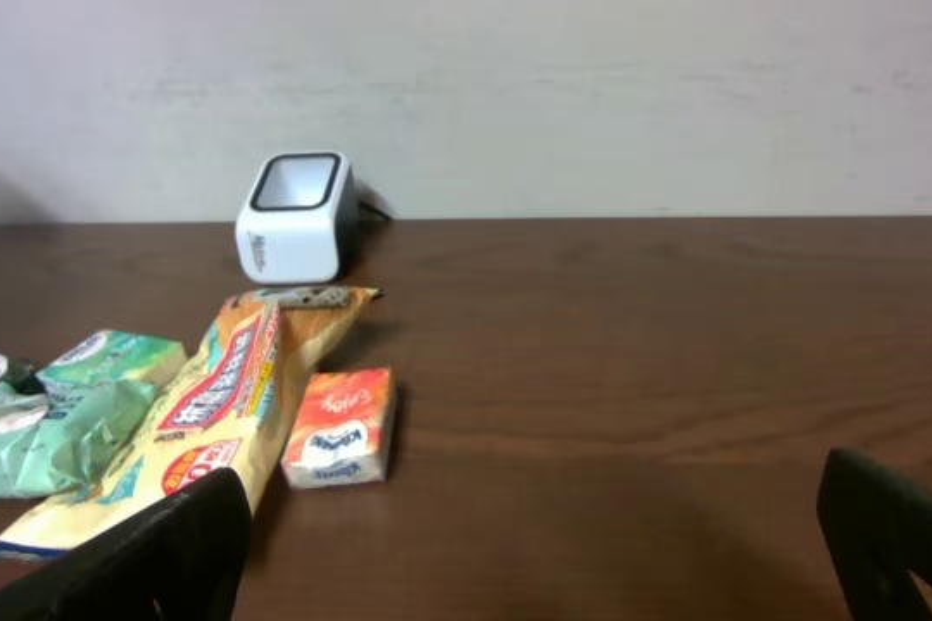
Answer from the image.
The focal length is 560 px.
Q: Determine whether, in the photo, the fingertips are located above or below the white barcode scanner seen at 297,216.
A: below
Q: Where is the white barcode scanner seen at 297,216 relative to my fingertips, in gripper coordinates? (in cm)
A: left: 19.6 cm, down: 5.7 cm and forward: 39.7 cm
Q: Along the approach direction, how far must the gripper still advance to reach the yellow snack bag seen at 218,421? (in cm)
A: roughly 17.3 cm
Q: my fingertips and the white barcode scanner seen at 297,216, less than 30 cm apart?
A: no
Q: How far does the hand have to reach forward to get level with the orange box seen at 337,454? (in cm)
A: roughly 16.1 cm
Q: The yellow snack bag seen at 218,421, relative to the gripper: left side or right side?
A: left
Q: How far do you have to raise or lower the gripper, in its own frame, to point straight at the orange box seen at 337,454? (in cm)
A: down: 12.0 cm
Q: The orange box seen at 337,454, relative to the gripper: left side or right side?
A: left
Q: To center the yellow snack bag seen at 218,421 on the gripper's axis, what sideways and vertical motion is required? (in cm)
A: left: 16.3 cm and down: 10.8 cm
